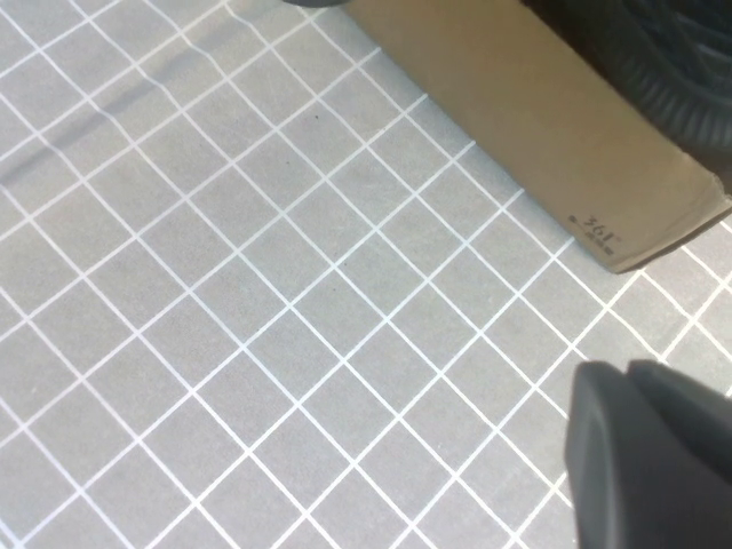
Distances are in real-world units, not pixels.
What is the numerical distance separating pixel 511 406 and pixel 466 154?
0.581ft

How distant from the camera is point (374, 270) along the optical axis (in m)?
0.447

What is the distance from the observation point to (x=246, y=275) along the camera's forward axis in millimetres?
431

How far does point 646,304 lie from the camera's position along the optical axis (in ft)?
1.546

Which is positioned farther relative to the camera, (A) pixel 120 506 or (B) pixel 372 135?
(B) pixel 372 135

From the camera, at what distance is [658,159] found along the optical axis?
369 millimetres

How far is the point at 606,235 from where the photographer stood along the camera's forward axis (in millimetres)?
447

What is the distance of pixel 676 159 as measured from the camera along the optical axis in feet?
1.182

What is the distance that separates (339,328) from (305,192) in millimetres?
95

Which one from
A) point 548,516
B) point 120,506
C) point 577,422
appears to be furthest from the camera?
point 548,516

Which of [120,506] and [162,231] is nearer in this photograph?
[120,506]

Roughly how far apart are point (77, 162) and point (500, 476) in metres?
0.325

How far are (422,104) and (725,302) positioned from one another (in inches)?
9.93

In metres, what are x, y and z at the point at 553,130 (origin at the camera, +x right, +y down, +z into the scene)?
(0.118, -0.091, 0.416)

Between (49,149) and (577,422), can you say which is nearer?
(577,422)

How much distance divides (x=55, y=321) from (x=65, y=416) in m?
0.056

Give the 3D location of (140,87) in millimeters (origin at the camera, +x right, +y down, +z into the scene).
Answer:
(-142, -129, 457)

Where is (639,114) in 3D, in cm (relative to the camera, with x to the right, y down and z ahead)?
(14.8, -8.7, 36.2)

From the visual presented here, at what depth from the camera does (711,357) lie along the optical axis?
1.530 ft

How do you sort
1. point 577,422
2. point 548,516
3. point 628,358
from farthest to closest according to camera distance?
point 628,358 > point 548,516 > point 577,422

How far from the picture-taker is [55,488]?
1.235 ft

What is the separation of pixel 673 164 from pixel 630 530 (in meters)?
0.354

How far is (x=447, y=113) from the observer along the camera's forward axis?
1.613ft
